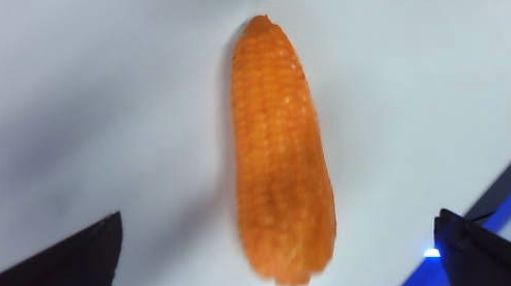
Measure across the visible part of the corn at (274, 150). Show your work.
Actual size ~ 4.2 cm
Edges: (236, 153), (322, 148)
Size in pixels = sqrt((322 - 236)**2 + (153 - 148)**2) = 86 px
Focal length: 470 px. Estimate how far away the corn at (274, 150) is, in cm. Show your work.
Depth = focal length * actual size / size in pixels = 470 * 4.2 / 86 = 23.0 cm
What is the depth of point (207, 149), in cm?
26.0
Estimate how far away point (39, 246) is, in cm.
23.6
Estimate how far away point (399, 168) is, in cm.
27.7
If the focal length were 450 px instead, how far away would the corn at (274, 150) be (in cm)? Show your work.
Depth = focal length * actual size / size in pixels = 450 * 4.2 / 86 = 22.0 cm
